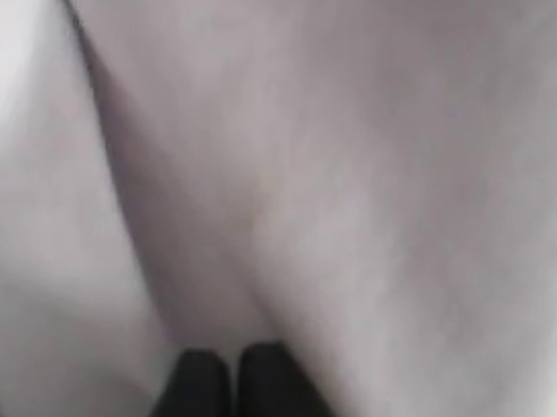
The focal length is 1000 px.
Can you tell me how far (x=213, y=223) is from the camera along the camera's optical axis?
13.2 centimetres

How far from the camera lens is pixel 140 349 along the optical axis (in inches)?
5.20

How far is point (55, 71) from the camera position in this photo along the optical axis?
0.140m

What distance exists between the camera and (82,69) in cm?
14.1

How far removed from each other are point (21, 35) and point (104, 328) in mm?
43

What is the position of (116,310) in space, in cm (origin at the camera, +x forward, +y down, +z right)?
(13.3, 1.4, -2.2)

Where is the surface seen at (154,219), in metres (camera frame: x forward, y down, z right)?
(0.135, 0.002, -0.017)

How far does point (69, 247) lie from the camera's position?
0.134m

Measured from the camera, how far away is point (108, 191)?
0.136 metres

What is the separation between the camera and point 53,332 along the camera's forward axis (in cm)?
13.3

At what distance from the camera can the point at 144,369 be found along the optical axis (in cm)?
13.2

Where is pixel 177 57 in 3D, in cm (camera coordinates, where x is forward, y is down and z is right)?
(13.7, -2.1, -1.4)

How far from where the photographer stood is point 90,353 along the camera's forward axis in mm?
132
